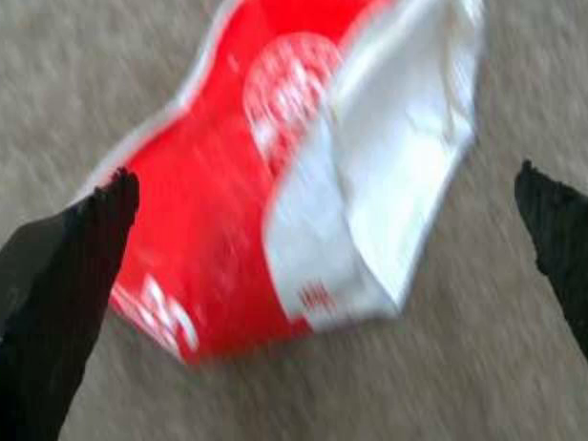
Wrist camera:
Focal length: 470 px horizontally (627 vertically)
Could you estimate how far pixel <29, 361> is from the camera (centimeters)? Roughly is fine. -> Maybe 7 cm.
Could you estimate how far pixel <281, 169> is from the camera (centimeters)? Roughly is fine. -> Maybe 15 cm.
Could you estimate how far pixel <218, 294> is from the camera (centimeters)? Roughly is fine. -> Maybe 14 cm.
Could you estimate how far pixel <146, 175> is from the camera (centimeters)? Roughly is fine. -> Maybe 15 cm.
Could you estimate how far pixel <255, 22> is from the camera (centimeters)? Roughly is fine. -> Maybe 17 cm.
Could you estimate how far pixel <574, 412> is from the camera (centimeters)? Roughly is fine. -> Maybe 16 cm.
